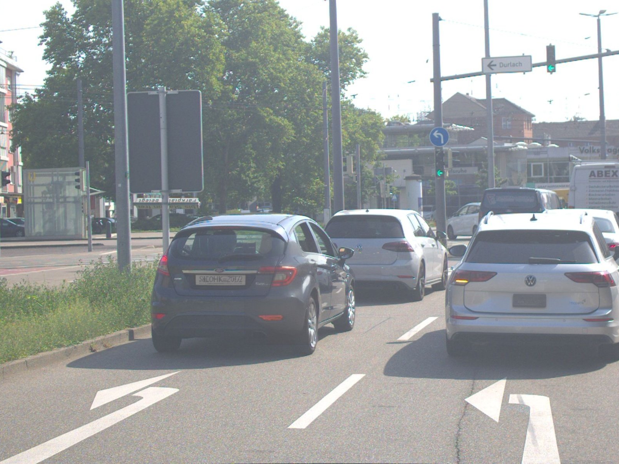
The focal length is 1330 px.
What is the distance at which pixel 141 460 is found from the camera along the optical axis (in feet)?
26.5

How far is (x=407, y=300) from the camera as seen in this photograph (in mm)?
20884

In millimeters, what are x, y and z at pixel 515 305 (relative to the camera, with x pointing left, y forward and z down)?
(-1915, 12322, 680)

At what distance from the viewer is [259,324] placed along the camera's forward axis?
12841 mm

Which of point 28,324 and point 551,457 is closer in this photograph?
point 551,457

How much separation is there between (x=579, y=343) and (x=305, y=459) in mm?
4919

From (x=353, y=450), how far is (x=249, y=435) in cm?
94

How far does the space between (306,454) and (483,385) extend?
365 centimetres

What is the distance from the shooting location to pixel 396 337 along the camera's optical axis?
50.3 feet

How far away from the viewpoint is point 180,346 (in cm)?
1367

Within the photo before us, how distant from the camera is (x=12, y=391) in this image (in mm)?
11086

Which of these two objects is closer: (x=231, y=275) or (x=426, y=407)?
(x=426, y=407)

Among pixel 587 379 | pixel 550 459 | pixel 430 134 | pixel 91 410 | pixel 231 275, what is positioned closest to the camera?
pixel 550 459

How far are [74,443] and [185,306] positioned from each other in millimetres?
4457

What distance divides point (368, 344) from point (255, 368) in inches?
94.7

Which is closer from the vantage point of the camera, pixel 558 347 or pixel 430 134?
pixel 558 347

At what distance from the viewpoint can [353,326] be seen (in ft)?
51.3

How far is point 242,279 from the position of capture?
42.7ft

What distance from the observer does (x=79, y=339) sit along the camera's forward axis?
13601mm

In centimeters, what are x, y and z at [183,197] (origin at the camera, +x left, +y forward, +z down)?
(201, 2117, -54)

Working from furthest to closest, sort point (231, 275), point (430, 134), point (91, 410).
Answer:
point (430, 134) → point (231, 275) → point (91, 410)

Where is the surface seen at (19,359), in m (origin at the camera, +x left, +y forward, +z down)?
(2.65, 12.13, 1.15)

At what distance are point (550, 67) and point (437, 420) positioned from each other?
31208 mm
